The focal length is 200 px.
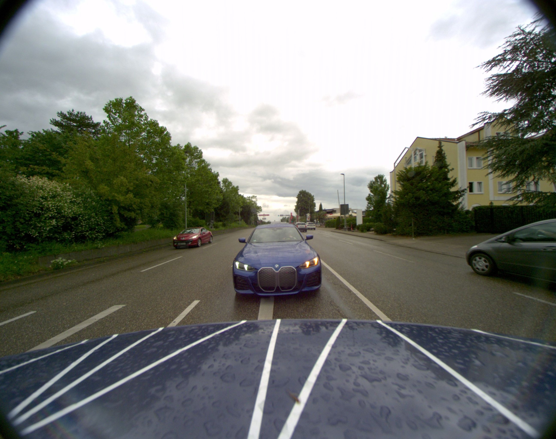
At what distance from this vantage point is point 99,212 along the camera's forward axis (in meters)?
9.89

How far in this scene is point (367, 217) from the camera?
42915 mm

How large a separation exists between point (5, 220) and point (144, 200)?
20.6 feet

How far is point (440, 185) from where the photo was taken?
576 inches

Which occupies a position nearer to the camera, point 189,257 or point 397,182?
point 189,257

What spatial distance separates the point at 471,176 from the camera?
2456 centimetres

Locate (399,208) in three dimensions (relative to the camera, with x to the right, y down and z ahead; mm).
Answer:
(10191, -1119, 16503)

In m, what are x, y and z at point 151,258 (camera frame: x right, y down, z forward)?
(-6.80, 1.96, 10.42)

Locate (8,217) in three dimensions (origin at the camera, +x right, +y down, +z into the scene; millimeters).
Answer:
(-9063, -124, 6536)

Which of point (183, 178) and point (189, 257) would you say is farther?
point (183, 178)

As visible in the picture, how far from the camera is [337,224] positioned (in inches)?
1365

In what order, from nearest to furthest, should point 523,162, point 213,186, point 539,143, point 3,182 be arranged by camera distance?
point 3,182, point 539,143, point 523,162, point 213,186

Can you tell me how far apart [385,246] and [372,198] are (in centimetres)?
3567

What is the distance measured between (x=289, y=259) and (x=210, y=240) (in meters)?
13.0

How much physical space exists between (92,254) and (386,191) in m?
46.7

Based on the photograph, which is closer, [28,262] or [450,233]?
[28,262]

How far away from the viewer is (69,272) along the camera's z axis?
7.71m

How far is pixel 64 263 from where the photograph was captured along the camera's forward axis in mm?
7787

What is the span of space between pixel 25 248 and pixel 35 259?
1.17 m

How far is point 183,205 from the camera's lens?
2044 centimetres

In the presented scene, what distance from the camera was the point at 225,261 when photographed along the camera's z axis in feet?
28.5

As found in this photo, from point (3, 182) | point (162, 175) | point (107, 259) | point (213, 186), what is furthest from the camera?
point (213, 186)

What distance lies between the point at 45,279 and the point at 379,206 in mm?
46754
